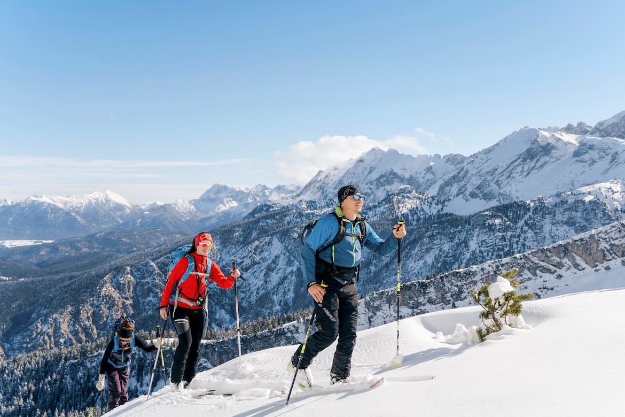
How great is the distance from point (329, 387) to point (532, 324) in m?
7.50

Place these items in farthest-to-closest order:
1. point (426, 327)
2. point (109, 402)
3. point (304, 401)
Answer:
point (426, 327) → point (109, 402) → point (304, 401)

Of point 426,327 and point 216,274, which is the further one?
point 426,327

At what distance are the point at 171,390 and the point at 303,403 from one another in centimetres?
460

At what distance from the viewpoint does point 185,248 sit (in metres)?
9.66

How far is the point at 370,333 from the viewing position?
12727mm

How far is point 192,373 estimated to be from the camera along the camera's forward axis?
9.73 metres

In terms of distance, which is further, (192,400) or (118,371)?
(118,371)

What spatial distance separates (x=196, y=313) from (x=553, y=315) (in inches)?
432

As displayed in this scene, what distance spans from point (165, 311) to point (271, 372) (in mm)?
3423

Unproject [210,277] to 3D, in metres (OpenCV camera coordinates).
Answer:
(-3.05, 2.06, 10.30)

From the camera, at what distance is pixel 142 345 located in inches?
503

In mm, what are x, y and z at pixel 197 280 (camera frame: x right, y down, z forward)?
(-3214, 2015, 9633)

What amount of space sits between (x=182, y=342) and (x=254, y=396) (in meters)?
2.57

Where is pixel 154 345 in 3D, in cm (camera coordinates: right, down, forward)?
(-552, 479, 1202)

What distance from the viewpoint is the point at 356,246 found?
773 centimetres

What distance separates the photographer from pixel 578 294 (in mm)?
13914

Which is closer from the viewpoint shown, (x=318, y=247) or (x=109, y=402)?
(x=318, y=247)

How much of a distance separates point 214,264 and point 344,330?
4.92 m

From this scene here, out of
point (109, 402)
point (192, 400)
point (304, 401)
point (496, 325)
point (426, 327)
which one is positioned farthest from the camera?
point (426, 327)

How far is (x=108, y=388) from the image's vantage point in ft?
42.7

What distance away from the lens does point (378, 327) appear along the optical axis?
1402cm

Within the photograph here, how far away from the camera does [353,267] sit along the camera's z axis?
774 centimetres
